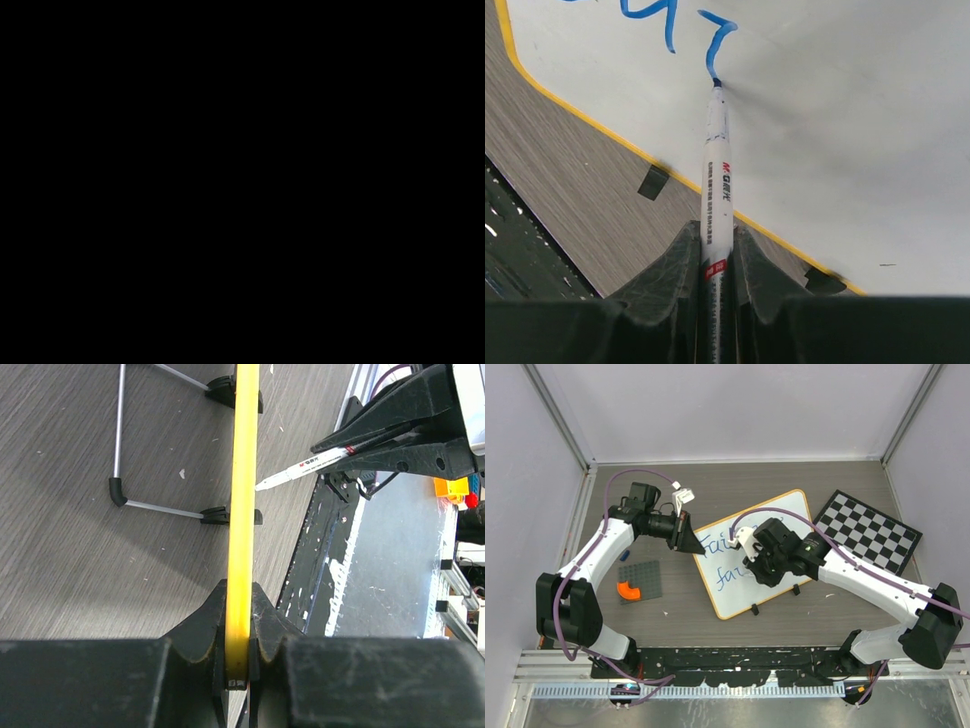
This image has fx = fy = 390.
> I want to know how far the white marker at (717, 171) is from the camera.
Close to 133 mm.
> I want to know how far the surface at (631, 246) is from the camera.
Close to 299 mm.
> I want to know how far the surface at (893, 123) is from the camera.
Close to 133 mm.
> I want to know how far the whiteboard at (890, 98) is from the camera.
Close to 125 mm.
